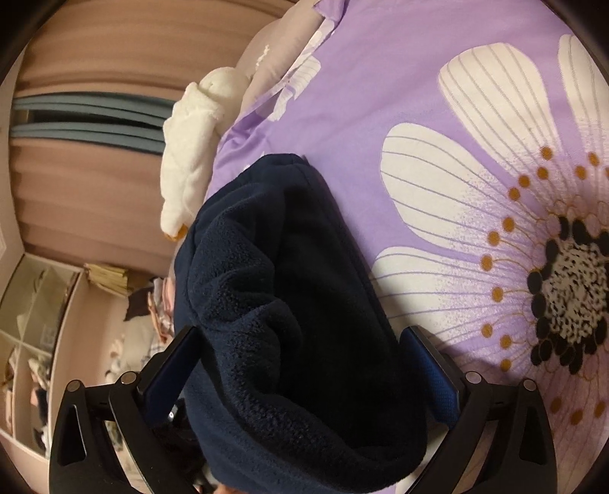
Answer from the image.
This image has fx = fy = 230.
Find any cover and give the pixel. (x=437, y=95)
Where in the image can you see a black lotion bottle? Not in the image.
